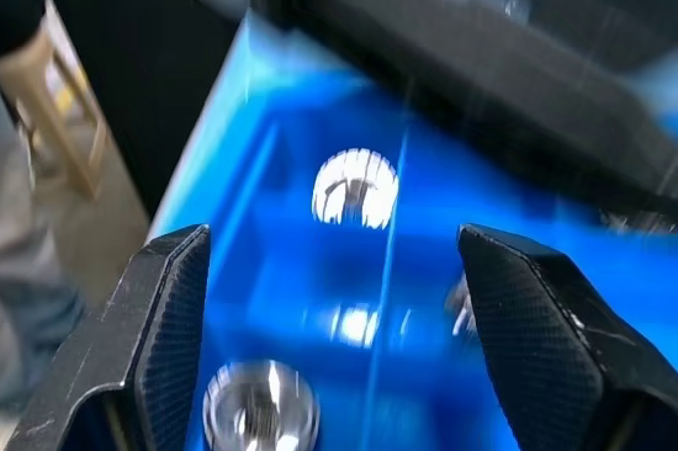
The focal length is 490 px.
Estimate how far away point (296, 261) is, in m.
0.192
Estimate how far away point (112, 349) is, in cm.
6.3
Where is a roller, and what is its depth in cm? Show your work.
Location: (260, 418)
Endpoints: (202, 420), (318, 420)
Apparent size = 318 − 202 = 116 px
Physical size ≈ 3.5 cm
Distance = focal length × physical size / apparent size = 490 × 3.5 / 116 = 14.8 cm
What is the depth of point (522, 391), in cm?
7.6
